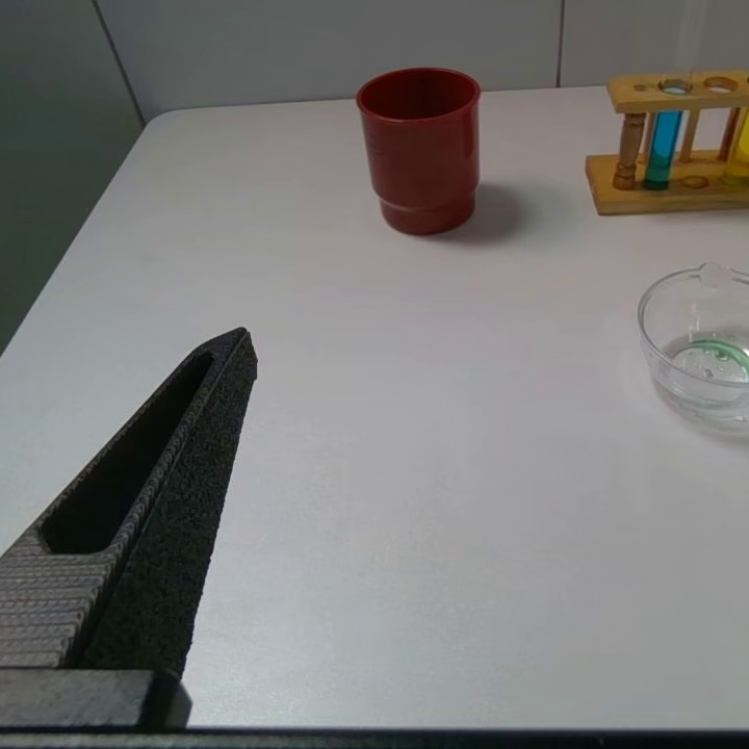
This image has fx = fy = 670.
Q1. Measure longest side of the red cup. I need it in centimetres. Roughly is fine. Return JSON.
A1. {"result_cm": 11}

